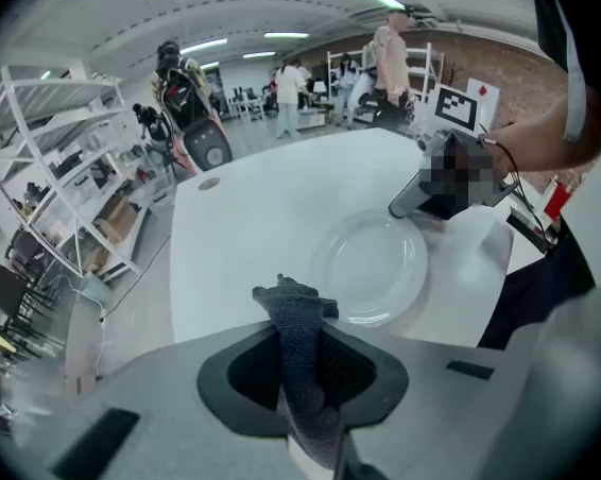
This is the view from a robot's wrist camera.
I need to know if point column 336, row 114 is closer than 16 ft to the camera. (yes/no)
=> Yes
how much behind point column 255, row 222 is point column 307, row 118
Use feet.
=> 10.2 ft
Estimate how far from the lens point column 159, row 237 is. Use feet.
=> 4.8 ft
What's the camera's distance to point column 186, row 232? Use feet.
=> 0.8 ft
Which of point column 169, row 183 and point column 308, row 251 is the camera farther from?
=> Point column 169, row 183
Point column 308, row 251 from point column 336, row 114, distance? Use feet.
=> 14.1 ft
